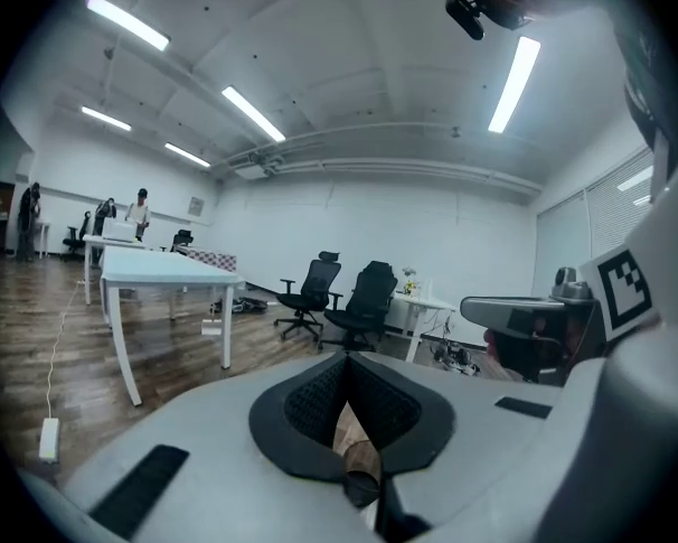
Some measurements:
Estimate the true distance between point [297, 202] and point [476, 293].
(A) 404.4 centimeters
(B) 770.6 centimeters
A
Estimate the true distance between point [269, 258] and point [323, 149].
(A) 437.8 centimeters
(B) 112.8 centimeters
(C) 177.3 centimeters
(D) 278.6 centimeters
D
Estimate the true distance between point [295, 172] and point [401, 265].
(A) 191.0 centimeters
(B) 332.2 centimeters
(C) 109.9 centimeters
B
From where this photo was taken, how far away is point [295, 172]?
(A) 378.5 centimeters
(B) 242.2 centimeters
A
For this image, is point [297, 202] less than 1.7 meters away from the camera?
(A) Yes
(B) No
B
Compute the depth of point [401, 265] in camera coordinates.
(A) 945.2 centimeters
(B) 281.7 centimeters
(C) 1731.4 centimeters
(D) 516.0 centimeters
B
